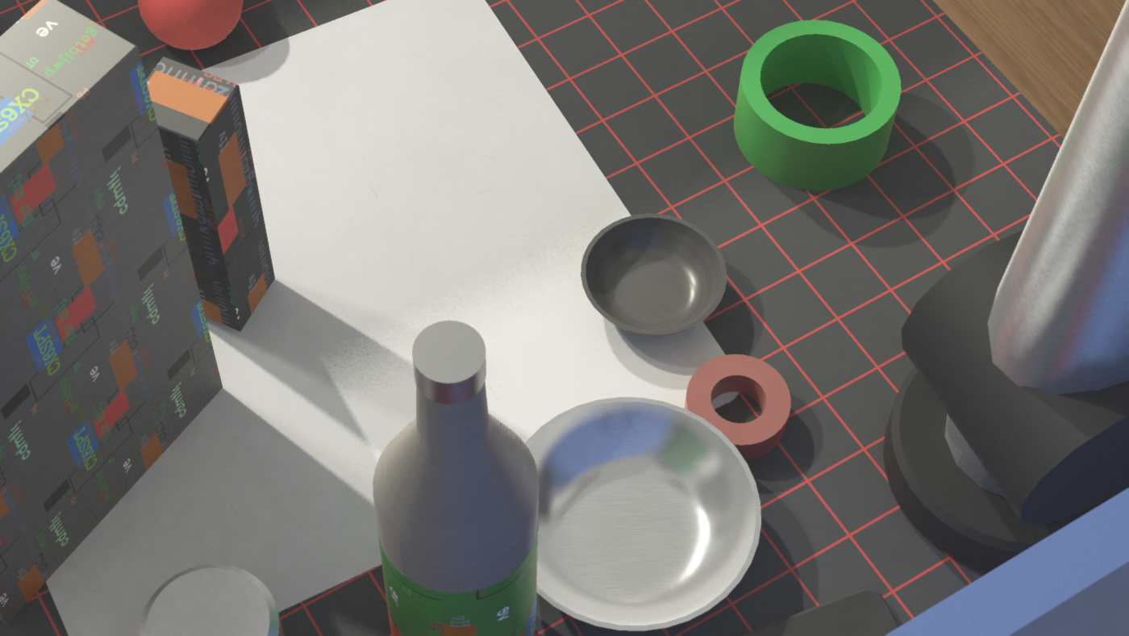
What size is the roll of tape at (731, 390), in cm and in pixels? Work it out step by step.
Actual size ≈ 6.2 cm
Edges: (702, 365), (783, 434)
Size in pixels = √((783 - 702)² + (434 - 365)²) = 106 px
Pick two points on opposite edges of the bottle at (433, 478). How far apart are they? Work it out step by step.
Actual size ≈ 7.4 cm
Edges: (373, 478), (538, 478)
Size in pixels = 538 - 373 = 165 px
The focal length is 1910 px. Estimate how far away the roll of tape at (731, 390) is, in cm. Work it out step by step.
Depth = focal length · actual size / size in pixels = 1910 · 6.2 / 106 = 111.7 cm
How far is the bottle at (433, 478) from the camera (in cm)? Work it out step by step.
Depth = focal length · actual size / size in pixels = 1910 · 7.4 / 165 = 85.7 cm
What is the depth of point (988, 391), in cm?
97.5
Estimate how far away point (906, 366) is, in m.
1.130
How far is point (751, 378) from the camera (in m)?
1.100
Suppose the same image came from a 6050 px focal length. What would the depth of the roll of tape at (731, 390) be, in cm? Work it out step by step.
Depth = focal length · actual size / size in pixels = 6050 · 6.2 / 106 = 353.9 cm
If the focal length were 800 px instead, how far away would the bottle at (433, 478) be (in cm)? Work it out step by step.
Depth = focal length · actual size / size in pixels = 800 · 7.4 / 165 = 35.9 cm
